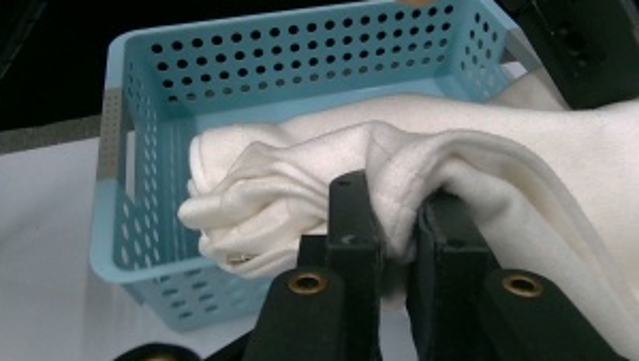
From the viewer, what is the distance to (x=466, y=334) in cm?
7.4

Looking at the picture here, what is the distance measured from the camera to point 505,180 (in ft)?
0.311

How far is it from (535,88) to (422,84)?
29.4 centimetres

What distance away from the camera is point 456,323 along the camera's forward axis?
2.93 inches

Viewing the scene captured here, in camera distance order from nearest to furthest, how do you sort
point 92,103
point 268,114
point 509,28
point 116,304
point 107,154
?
point 107,154 → point 116,304 → point 509,28 → point 268,114 → point 92,103

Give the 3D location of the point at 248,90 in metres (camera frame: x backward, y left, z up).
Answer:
(-0.393, 0.059, 0.075)

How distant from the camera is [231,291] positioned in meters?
0.252

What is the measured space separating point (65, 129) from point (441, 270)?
1.333 m

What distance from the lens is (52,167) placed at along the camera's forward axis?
14.51 inches

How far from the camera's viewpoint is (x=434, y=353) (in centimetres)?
7.7

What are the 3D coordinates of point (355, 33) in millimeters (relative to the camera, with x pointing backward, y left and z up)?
(-379, -30, 121)

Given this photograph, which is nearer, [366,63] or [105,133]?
[105,133]

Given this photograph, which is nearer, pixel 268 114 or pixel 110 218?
pixel 110 218

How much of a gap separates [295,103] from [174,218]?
0.480ft

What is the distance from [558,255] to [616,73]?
0.200 feet

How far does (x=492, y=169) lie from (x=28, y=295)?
0.310m

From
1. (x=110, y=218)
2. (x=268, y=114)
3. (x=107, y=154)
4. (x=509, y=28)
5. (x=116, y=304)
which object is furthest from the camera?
(x=268, y=114)

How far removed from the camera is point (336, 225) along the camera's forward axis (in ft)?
0.268

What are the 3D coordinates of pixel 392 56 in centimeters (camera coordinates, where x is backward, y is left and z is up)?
(-40.7, -6.5, 11.0)

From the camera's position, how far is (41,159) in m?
0.373

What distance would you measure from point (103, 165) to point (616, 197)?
0.240 metres

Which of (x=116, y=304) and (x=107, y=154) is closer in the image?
(x=107, y=154)

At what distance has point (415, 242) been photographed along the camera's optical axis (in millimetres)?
90
